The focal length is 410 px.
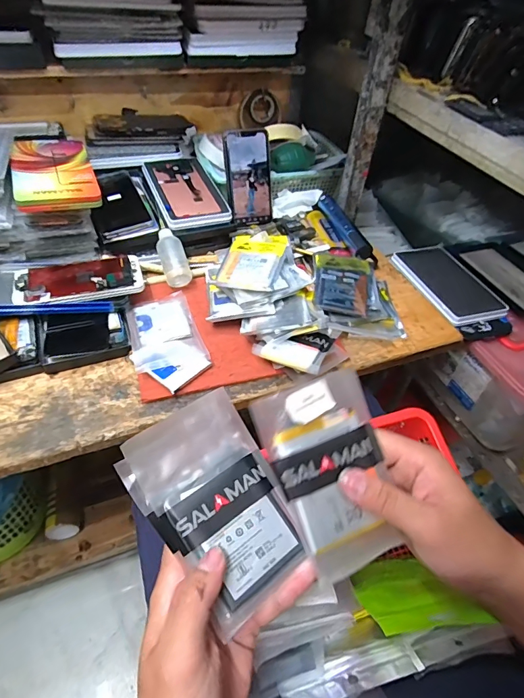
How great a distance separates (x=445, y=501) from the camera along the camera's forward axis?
10.61 inches

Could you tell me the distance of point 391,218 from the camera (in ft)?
3.085

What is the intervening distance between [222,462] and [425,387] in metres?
0.538

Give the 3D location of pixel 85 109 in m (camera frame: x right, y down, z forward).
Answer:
(-0.292, -0.397, 0.676)

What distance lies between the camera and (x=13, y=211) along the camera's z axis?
1.685ft

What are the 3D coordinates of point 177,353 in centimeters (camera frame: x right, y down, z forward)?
(-9.9, 0.5, 48.2)

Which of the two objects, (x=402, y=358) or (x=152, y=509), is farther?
(x=402, y=358)

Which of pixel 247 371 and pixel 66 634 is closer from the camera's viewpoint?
pixel 247 371

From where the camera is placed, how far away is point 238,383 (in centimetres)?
47.7

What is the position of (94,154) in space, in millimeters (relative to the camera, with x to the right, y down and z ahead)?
(-269, -312, 656)

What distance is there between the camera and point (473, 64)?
505 millimetres

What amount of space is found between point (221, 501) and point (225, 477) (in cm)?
1.6

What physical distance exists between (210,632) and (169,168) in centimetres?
64.7

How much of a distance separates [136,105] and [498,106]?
1.798 feet

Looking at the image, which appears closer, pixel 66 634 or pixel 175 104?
pixel 175 104

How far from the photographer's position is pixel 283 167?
2.329 ft

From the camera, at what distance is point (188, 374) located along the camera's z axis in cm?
46.6

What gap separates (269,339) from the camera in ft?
1.611

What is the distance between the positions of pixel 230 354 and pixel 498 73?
1.466ft

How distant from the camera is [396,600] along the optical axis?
32.6cm

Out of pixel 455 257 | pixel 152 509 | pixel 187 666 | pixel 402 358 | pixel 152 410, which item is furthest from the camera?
pixel 455 257

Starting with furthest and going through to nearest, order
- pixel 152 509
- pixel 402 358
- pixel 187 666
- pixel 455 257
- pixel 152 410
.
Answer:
pixel 455 257 → pixel 402 358 → pixel 152 410 → pixel 152 509 → pixel 187 666

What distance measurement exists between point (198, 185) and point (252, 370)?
34.4 centimetres
